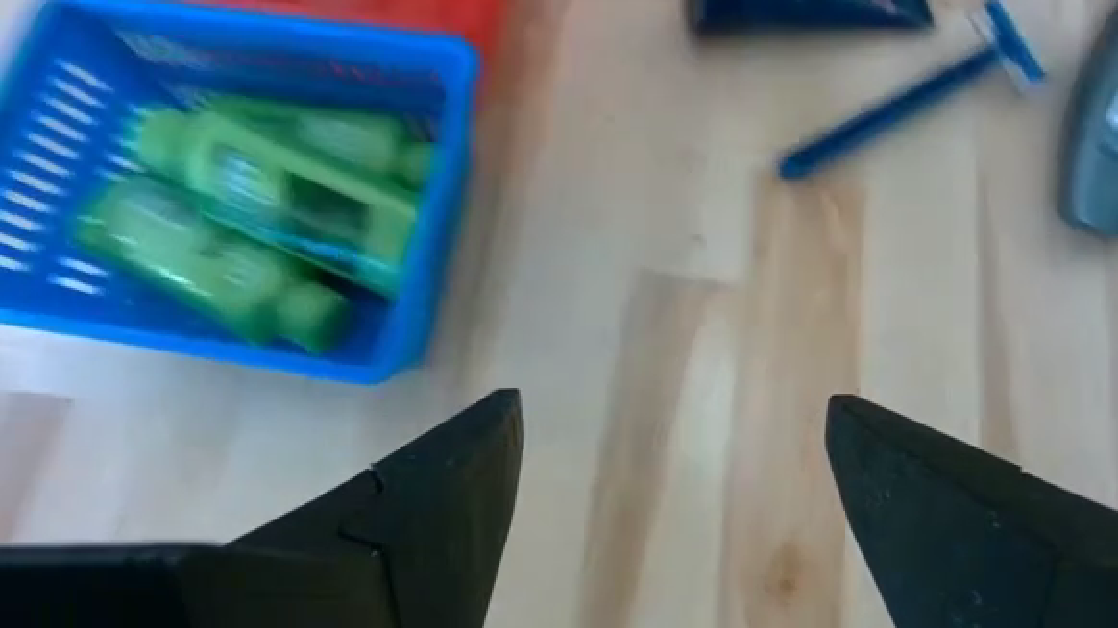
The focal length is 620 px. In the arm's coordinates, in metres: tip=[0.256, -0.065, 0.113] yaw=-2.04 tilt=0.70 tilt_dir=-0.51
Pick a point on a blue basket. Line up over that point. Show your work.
Blue basket: pixel (433, 196)
Where the gripper would land: (639, 479)
Error right in the image ~ -0.068 m
Error up in the image ~ 0.080 m
Image right, in the arm's axes = (cos(yaw), sin(yaw)) = (cos(-2.04), sin(-2.04)) = (-0.452, -0.892)
Image up, in the arm's axes = (-sin(yaw), cos(yaw)) = (0.892, -0.452)
Move = error right * image right + error up * image up = -0.068 * (-0.452, -0.892) + 0.080 * (0.892, -0.452) = (0.102, 0.024) m
New position = tip + move = (0.256, -0.065) + (0.102, 0.024) = (0.358, -0.041) m
Length of the move = sqrt(0.102**2 + 0.024**2) = 0.105 m
Already lined up (within 0.02 m)? 0.105 >= 0.02, so no
